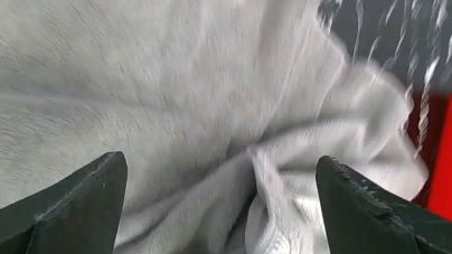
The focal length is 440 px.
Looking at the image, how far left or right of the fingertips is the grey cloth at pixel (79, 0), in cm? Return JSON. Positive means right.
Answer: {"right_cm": -9.1}
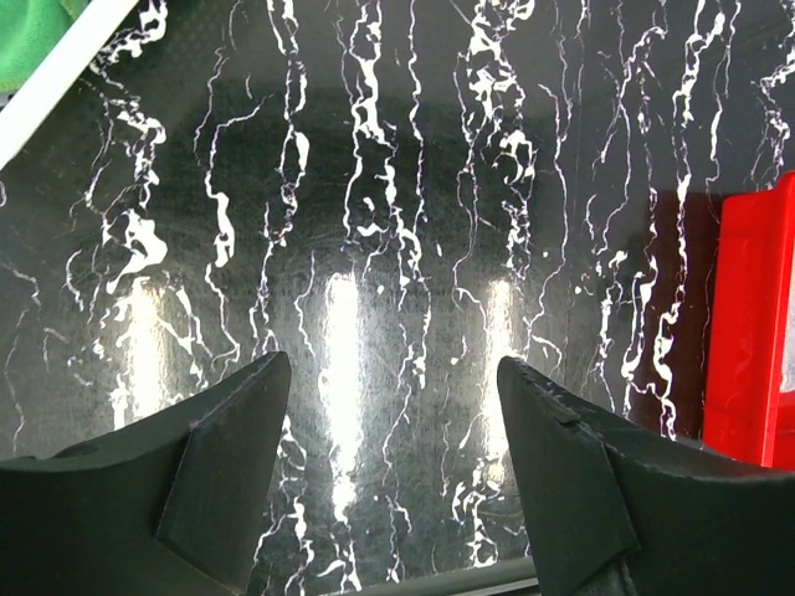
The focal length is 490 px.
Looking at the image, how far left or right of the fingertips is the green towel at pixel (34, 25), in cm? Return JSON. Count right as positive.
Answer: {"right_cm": -20.2}
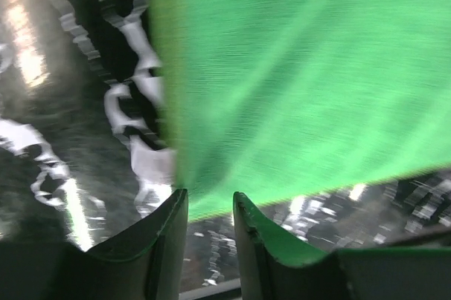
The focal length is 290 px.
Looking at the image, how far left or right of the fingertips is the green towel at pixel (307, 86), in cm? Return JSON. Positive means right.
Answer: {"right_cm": 4.7}
